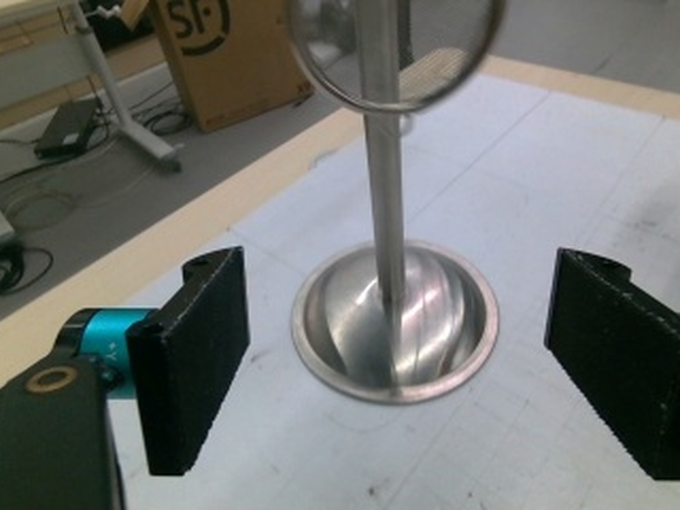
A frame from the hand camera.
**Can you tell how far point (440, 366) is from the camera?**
296 millimetres

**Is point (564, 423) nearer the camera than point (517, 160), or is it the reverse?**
point (564, 423)

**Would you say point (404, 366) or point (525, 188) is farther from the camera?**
point (525, 188)

